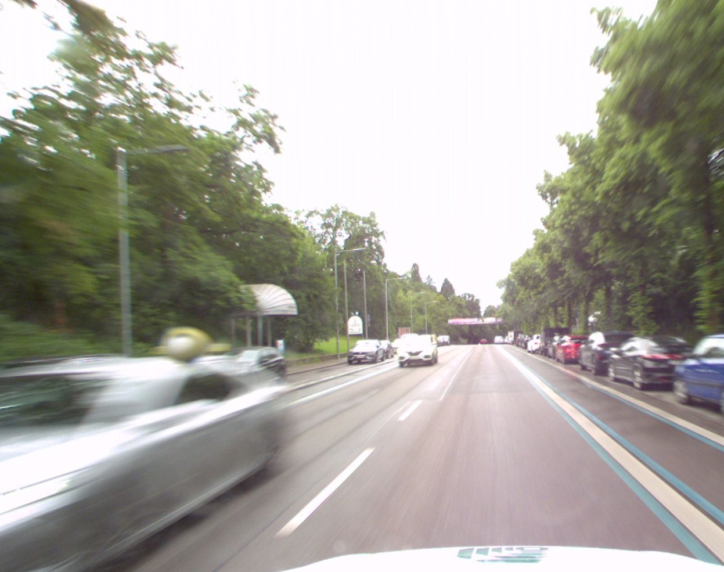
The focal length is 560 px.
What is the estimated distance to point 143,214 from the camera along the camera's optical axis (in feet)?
82.7

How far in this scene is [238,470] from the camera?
19.5ft

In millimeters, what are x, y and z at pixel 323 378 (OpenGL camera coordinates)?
(-1405, -3823, -24224)

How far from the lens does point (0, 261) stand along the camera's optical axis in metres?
22.0

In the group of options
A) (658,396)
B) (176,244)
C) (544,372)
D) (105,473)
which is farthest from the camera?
(176,244)

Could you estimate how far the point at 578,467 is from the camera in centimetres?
582

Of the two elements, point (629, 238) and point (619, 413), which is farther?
point (629, 238)

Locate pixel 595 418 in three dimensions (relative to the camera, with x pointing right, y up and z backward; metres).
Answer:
(4.06, -2.28, -9.07)

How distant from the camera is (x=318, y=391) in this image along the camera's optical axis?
17805mm

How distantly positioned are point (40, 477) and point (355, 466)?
11.1 feet

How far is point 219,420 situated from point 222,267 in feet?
80.6

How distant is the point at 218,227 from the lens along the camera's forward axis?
120ft

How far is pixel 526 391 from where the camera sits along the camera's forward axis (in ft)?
47.3

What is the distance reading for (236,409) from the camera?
19.5 feet

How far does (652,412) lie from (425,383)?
31.0 feet

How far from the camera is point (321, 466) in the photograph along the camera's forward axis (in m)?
6.99

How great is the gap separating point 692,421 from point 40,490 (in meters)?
8.50

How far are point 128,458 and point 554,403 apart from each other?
9.10m

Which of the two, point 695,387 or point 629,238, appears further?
point 629,238

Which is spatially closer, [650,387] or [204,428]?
[204,428]

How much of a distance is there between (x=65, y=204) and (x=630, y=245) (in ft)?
66.6

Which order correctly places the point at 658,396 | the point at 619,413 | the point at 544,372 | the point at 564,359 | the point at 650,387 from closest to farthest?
the point at 619,413 → the point at 658,396 → the point at 650,387 → the point at 544,372 → the point at 564,359

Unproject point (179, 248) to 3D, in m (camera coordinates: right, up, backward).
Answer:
(-8.71, 1.77, -31.74)
